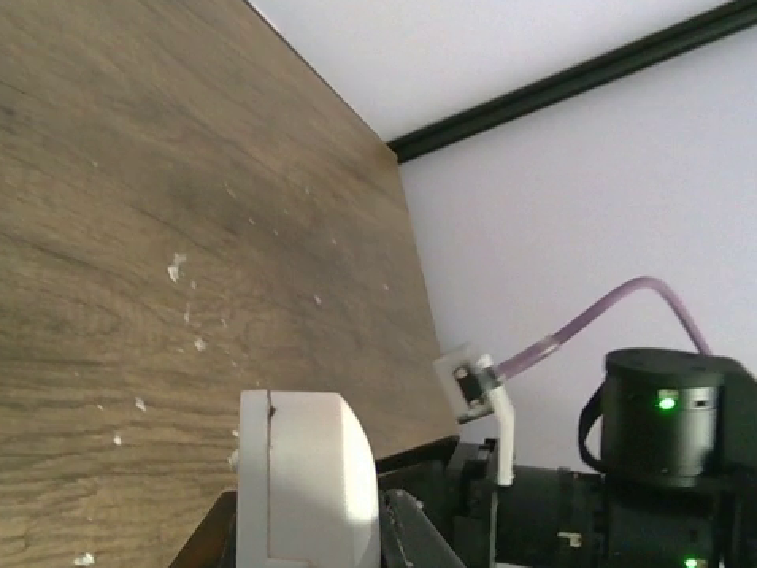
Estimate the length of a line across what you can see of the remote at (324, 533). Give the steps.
Physical size ≈ 1.7 cm
Edges: (237, 533), (378, 533)
Size in the image = 378 - 237 = 141 px
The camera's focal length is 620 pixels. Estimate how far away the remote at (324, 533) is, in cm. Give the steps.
Distance from the camera = focal length · physical size / size in the image = 620 · 1.7 / 141 = 7.5 cm
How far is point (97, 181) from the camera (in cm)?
31.7
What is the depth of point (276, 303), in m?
0.45
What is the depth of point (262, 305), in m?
0.43
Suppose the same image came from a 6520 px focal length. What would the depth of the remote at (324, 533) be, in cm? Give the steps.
Distance from the camera = focal length · physical size / size in the image = 6520 · 1.7 / 141 = 78.6 cm
